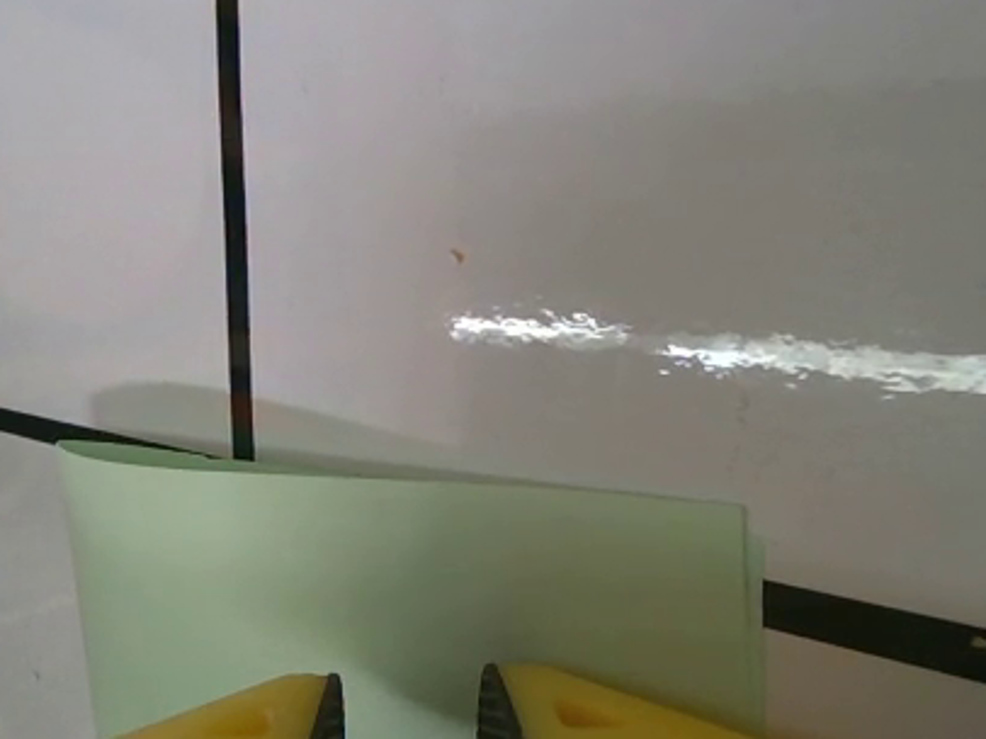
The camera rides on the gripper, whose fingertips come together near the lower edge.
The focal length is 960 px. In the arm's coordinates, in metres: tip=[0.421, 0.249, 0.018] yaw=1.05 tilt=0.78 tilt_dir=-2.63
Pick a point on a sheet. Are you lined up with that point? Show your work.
Sheet: at (397, 587)
Spot straight below the gripper: (459, 695)
Gap right in the image ≈ -0.008 m
Gap up in the image ≈ 0.009 m
Image right, in the arm's axes = (cos(yaw), sin(yaw)) = (cos(1.05), sin(1.05)) = (0.498, 0.867)
Image up, in the arm's axes = (-sin(yaw), cos(yaw)) = (-0.867, 0.498)
Move = gap right × image right + gap up × image up = -0.008 × (0.498, 0.867) + 0.009 × (-0.867, 0.498) = (-0.012, -0.002) m
Target = tip + move = (0.421, 0.249) + (-0.012, -0.002) = (0.409, 0.247) m
Length of the move = √((-0.012)² + (-0.002)²) = 0.012 m
Lined up (within 0.02 m)? 0.012 < 0.02, so yes
